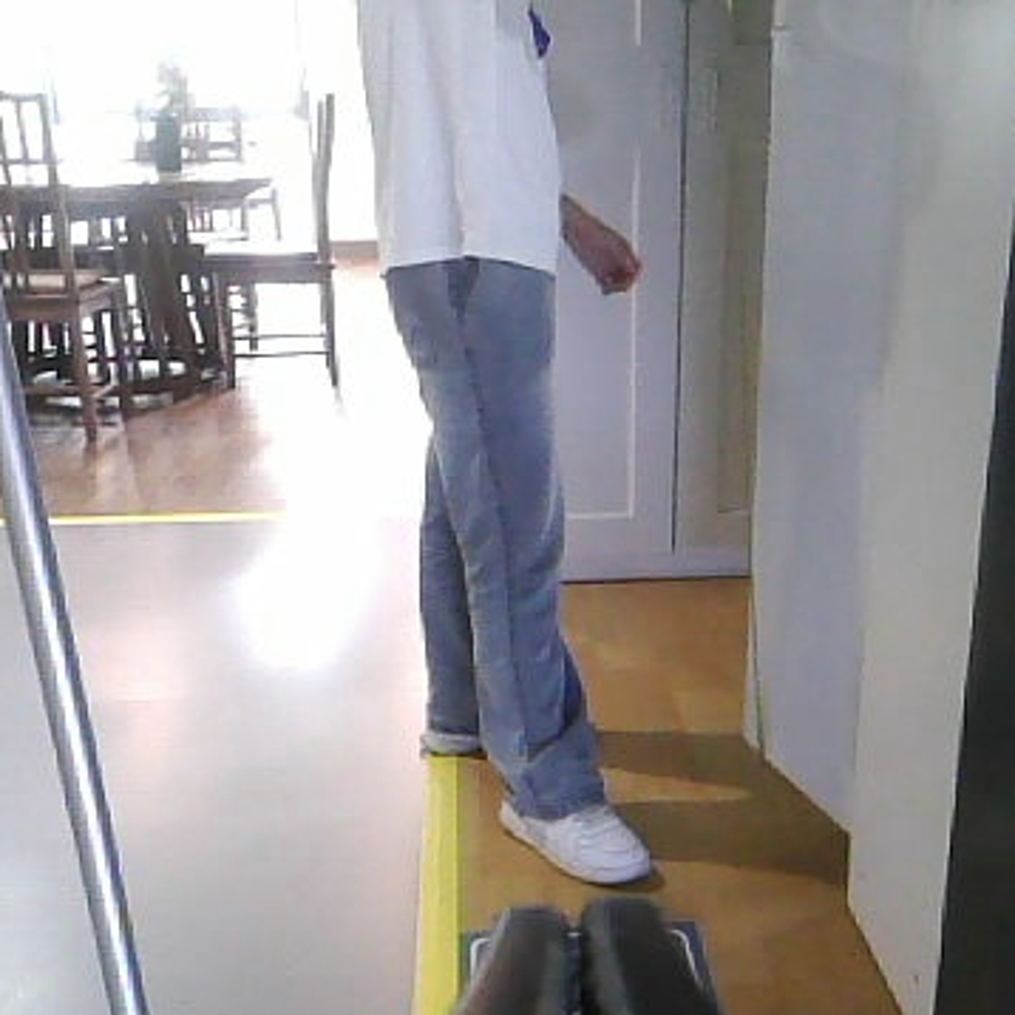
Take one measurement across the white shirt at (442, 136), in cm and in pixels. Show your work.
Physical span ≈ 21.7 cm
Edges: (375, 143), (550, 127)
Span in pixels = sqrt((550 - 375)^2 + (143 - 127)^2) = 176 px
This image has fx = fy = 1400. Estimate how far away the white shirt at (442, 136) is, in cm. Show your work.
Distance from the camera = focal length * physical span / span in pixels = 1400 * 21.7 / 176 = 172.6 cm
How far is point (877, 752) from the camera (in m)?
1.705
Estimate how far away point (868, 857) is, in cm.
176.8
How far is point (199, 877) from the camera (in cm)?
197.2
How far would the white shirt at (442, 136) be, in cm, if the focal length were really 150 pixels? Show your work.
Distance from the camera = focal length * physical span / span in pixels = 150 * 21.7 / 176 = 18.5 cm
